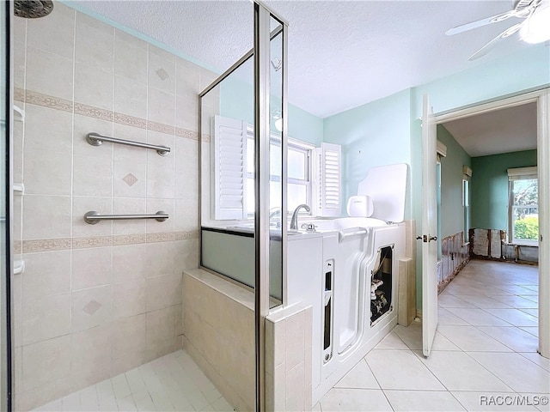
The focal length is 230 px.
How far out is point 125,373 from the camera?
1531 millimetres

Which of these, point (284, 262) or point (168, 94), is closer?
point (284, 262)

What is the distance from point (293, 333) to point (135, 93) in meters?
1.81

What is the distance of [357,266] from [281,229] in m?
0.77

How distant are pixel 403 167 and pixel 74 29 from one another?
111 inches

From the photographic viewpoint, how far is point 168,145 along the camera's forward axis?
173 cm

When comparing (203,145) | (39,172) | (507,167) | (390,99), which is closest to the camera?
(39,172)

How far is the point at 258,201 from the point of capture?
110cm

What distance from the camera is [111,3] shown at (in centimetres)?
139

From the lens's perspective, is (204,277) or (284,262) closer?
(284,262)

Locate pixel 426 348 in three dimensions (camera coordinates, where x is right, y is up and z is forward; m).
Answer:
(1.10, -1.03, 1.67)

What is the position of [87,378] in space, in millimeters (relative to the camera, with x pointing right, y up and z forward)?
(-1152, -1057, 1417)

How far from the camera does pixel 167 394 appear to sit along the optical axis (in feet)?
4.50

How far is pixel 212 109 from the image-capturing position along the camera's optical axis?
1.92 metres

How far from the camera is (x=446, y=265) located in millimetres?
3430

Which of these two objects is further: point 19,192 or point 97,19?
point 97,19

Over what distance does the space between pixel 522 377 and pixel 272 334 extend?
69.2 inches

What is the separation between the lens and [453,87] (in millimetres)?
2148

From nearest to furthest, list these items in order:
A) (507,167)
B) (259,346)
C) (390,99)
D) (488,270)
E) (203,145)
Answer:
1. (259,346)
2. (203,145)
3. (390,99)
4. (488,270)
5. (507,167)

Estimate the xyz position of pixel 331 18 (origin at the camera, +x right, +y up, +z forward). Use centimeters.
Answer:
(36, 121, 148)

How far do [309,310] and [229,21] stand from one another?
1.84 meters

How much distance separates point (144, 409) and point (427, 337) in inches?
73.6

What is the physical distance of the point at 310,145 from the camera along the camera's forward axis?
2.95 m
